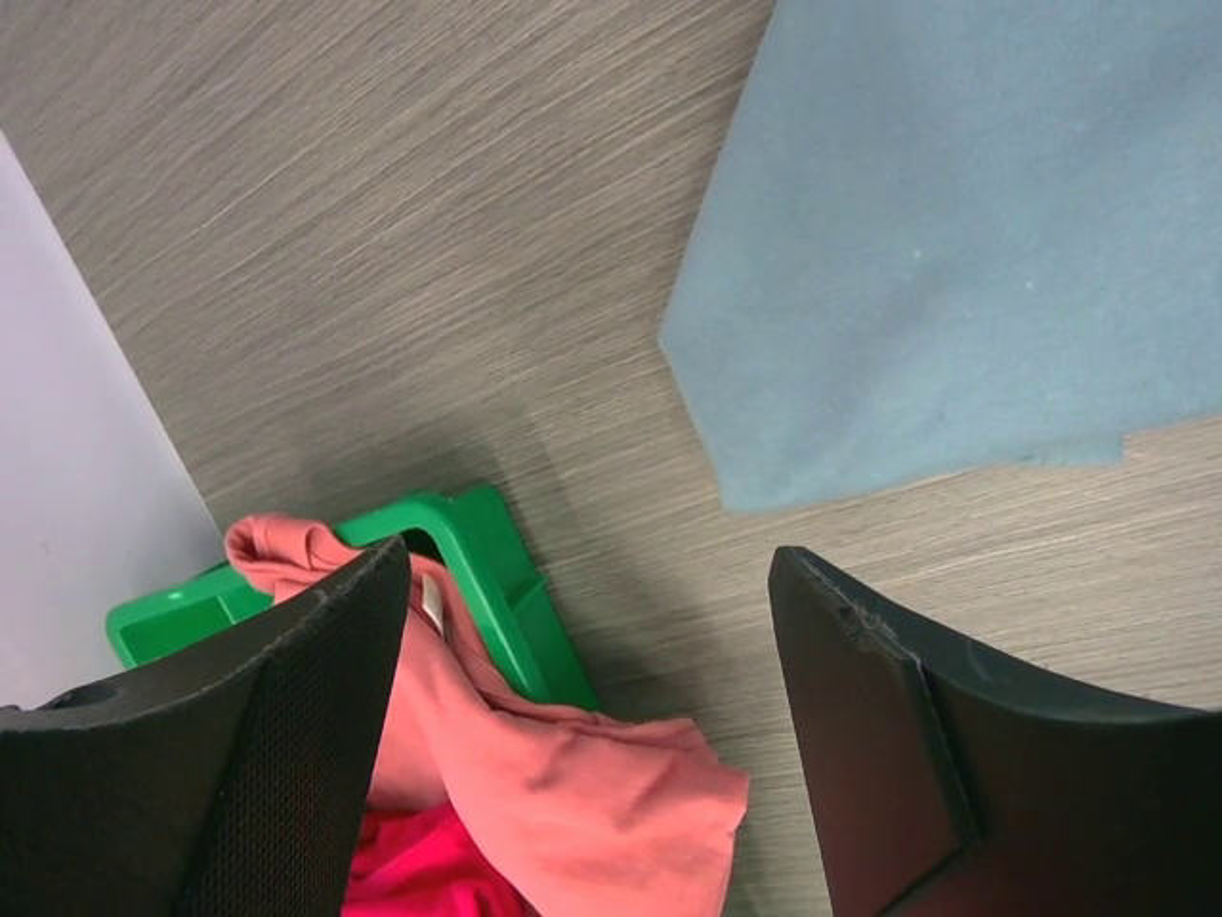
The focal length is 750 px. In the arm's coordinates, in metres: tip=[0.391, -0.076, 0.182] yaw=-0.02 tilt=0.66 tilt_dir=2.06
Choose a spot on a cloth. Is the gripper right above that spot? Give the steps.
Cloth: at (604, 816)
Spot straight below the gripper: (728, 412)
Offset right in the picture: about -0.032 m
Offset up in the picture: about -0.153 m
Picture right, in the arm's axes = (cos(yaw), sin(yaw)) = (cos(-0.02), sin(-0.02)) = (1.000, -0.020)
Picture up, in the arm's axes = (-sin(yaw), cos(yaw)) = (0.020, 1.000)
Move = offset right * picture right + offset up * picture up = -0.032 * (1.000, -0.020) + (-0.153) * (0.020, 1.000) = (-0.035, -0.152) m
New position = tip + move = (0.391, -0.076) + (-0.035, -0.152) = (0.356, -0.228) m
Length of the move = sqrt((-0.035)^2 + (-0.152)^2) = 0.156 m
Lined up (within 0.02 m)? 0.156 >= 0.02, so no
